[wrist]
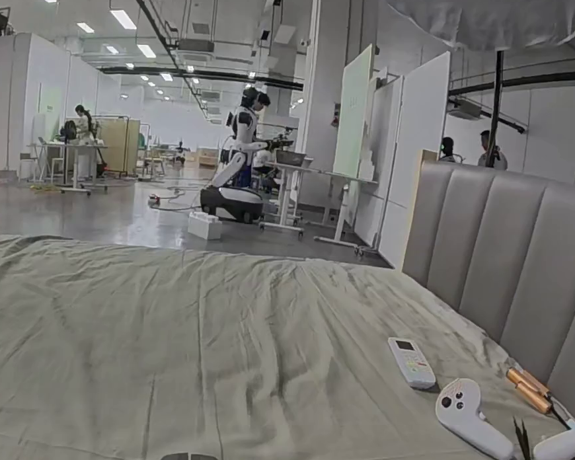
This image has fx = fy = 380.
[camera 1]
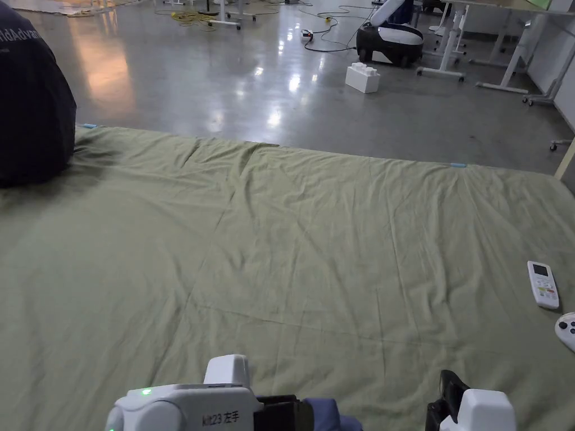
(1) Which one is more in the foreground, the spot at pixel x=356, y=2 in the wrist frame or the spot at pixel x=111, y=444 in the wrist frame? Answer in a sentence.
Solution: I'd say the spot at pixel x=111, y=444 in the wrist frame.
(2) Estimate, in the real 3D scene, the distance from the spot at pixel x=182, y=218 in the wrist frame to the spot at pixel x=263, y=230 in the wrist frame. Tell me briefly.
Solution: ~0.93 meters
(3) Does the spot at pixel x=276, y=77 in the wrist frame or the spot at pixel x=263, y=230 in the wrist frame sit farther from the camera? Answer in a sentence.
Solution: It would be the spot at pixel x=276, y=77 in the wrist frame.
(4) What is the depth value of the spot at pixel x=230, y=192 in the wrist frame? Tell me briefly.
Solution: About 4.17 meters from the camera.
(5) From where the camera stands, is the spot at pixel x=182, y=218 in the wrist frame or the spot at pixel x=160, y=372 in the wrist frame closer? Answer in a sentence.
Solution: It's the spot at pixel x=160, y=372 in the wrist frame.
